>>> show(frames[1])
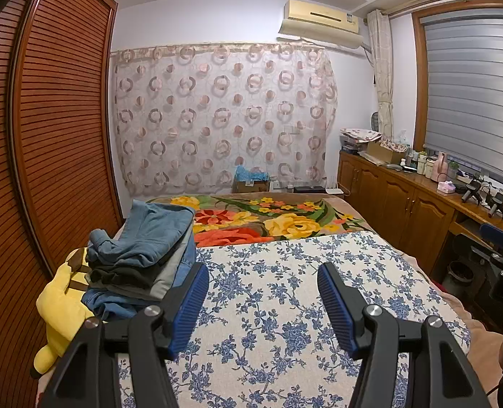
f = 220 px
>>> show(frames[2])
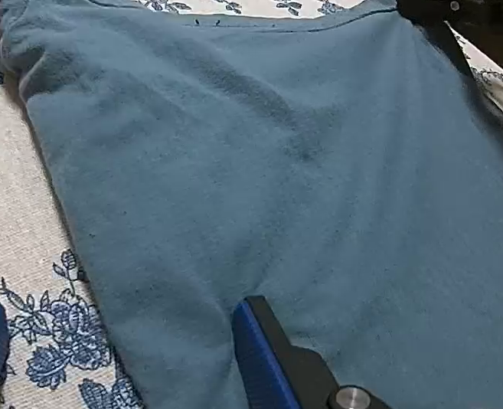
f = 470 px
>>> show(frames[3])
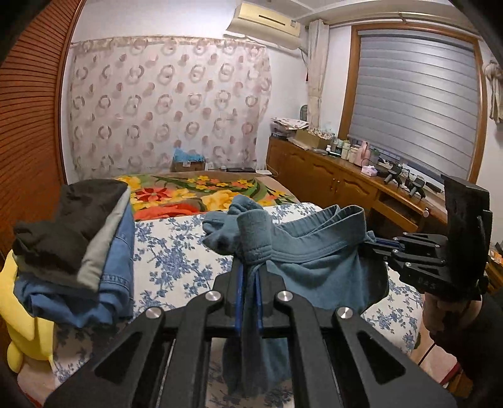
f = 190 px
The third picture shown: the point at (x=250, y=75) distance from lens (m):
1.80
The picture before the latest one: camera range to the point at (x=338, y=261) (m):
0.14
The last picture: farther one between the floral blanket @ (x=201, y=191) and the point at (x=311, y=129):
point at (x=311, y=129)
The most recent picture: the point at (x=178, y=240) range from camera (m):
0.37
